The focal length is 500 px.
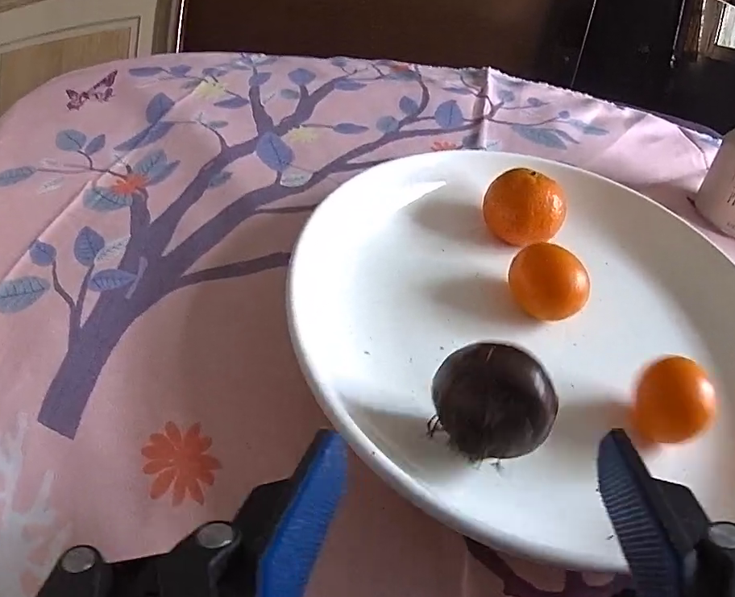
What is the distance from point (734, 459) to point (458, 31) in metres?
1.02

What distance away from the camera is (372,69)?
46.3cm

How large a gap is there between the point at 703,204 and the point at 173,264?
1.302 feet

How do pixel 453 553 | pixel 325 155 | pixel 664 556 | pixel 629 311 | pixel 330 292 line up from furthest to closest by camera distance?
1. pixel 325 155
2. pixel 629 311
3. pixel 330 292
4. pixel 453 553
5. pixel 664 556

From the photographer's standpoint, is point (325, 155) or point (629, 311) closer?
point (629, 311)

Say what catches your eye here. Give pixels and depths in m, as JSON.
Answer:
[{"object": "dark fruit", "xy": [495, 401], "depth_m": 0.157}, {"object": "plate", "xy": [388, 238], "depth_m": 0.255}]

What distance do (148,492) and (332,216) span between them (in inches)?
5.67

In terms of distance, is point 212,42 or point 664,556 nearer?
point 664,556

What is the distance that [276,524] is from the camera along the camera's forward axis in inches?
3.23

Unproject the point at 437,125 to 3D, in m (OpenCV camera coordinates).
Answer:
(0.052, -0.141, 0.384)

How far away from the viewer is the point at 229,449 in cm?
17.7

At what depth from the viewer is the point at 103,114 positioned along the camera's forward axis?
0.37m

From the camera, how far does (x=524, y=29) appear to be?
37.00 inches

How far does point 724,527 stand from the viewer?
61 mm

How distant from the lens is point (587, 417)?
0.631 ft

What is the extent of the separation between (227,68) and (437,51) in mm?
691

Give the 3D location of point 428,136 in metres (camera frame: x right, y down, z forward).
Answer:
(0.044, -0.126, 0.371)

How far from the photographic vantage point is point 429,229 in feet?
0.88
